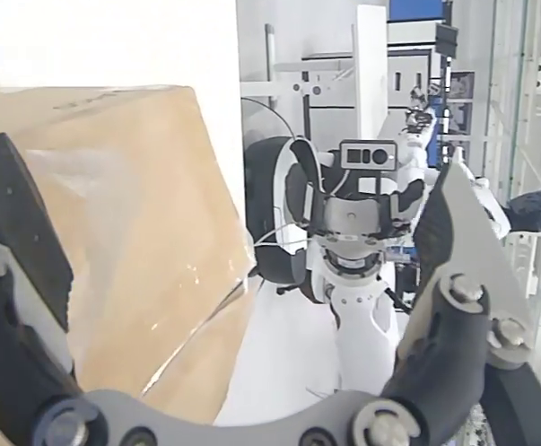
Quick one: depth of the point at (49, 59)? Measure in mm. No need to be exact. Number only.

326

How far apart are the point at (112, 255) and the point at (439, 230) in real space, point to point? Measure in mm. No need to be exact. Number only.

130

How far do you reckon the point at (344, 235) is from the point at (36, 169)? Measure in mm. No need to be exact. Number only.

351

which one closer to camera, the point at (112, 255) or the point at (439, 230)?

point at (439, 230)

